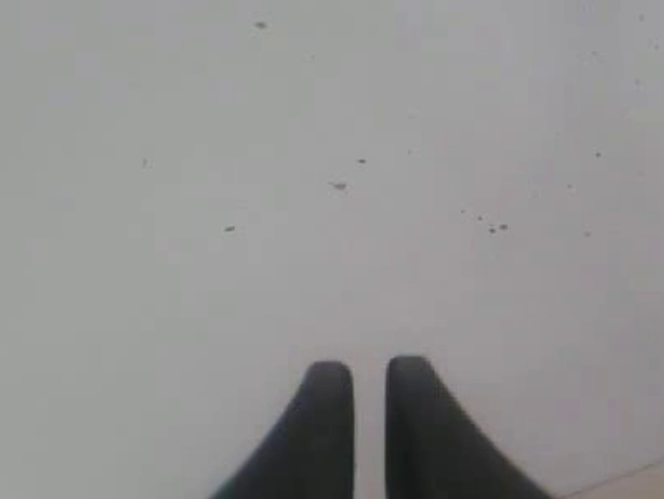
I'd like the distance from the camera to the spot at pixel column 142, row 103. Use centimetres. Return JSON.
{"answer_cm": 60.5}
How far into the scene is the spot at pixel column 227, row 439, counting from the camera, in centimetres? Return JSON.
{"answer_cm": 74.9}
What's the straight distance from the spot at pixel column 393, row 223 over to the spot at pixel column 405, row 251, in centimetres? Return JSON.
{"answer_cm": 2.8}
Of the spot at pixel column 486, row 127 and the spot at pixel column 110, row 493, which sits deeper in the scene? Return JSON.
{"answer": "spot at pixel column 110, row 493"}
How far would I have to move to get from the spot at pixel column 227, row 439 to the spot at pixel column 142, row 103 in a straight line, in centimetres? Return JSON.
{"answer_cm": 31.7}
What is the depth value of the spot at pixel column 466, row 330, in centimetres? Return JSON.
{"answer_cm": 70.9}
